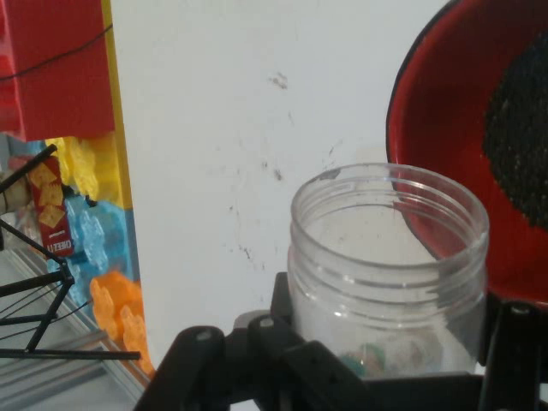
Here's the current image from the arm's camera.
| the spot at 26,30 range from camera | 0.77 meters. |
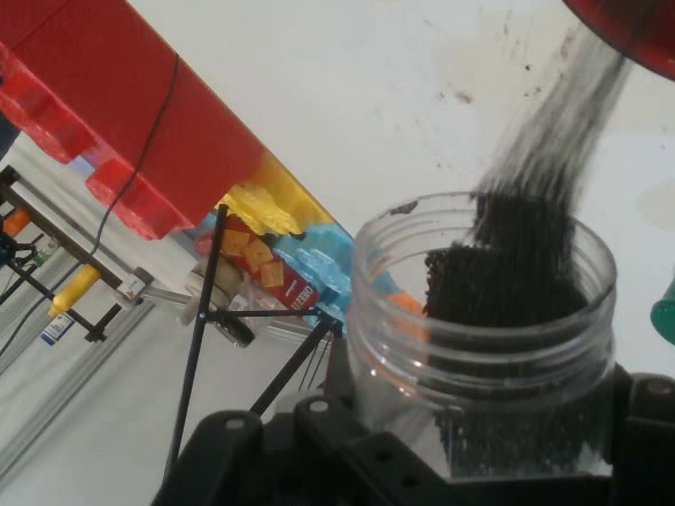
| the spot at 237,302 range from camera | 1.19 meters. |
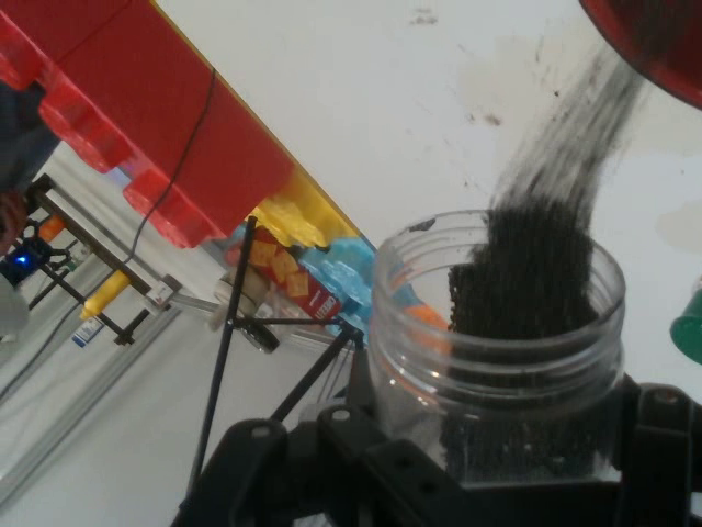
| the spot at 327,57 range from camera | 0.51 meters. |
